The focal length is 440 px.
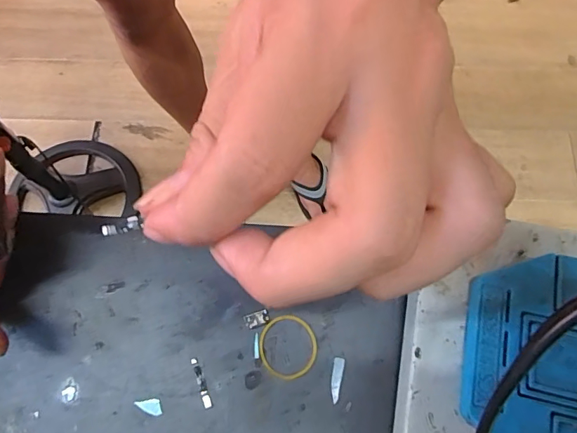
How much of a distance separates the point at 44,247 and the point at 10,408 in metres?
0.08

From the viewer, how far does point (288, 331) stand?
8.48 inches

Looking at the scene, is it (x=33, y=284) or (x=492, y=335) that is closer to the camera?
(x=492, y=335)

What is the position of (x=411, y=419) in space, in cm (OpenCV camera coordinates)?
(5.0, 8.2, 18.1)

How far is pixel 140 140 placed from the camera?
1.17 meters

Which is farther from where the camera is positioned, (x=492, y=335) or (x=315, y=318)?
(x=315, y=318)

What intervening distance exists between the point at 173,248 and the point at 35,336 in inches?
3.11

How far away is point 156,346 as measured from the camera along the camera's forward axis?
21.3 cm

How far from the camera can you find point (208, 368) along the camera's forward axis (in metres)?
0.21

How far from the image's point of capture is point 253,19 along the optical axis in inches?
5.55

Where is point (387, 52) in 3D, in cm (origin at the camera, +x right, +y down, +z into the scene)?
(2.5, -4.2, 11.4)

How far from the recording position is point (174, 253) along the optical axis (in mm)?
230

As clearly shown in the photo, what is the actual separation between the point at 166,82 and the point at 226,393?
0.71 metres

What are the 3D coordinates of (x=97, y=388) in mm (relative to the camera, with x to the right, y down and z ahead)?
(-90, 81, 206)

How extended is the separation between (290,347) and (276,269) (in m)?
0.11

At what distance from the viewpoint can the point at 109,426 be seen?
20.0 centimetres

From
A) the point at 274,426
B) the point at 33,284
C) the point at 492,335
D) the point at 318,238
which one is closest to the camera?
the point at 318,238

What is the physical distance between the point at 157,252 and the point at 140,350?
0.05 meters

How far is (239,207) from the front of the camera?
0.12 m

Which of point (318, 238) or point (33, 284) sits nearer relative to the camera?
point (318, 238)

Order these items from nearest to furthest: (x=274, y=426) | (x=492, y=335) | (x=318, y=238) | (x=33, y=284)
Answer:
1. (x=318, y=238)
2. (x=492, y=335)
3. (x=274, y=426)
4. (x=33, y=284)

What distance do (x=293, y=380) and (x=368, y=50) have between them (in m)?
0.15

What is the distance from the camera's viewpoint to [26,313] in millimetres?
217
